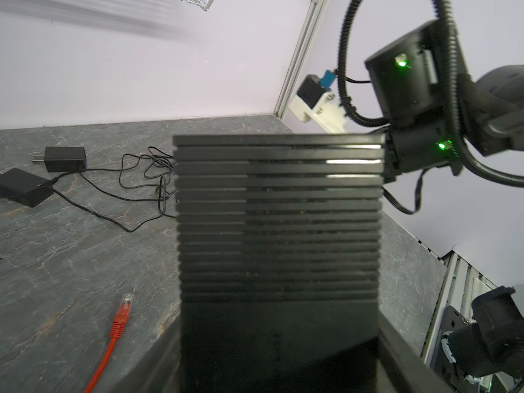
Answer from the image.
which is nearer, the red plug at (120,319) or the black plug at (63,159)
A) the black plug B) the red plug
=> B
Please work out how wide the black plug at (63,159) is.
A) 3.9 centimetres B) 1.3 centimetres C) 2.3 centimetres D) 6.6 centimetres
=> A
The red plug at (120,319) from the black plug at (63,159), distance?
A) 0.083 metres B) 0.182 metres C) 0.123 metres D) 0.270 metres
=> D
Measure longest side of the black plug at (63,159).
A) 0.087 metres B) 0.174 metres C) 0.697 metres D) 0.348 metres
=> A
